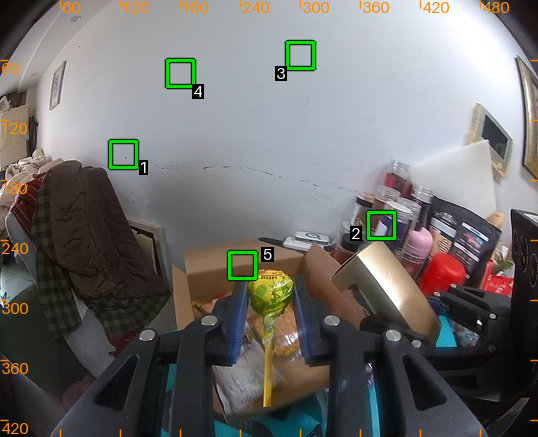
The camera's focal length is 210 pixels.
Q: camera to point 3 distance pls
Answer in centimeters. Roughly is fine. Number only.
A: 41
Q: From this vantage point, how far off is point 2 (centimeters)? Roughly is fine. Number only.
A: 36
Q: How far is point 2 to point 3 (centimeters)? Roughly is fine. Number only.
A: 48
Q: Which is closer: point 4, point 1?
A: point 4
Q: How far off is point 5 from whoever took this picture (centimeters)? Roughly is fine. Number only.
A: 36
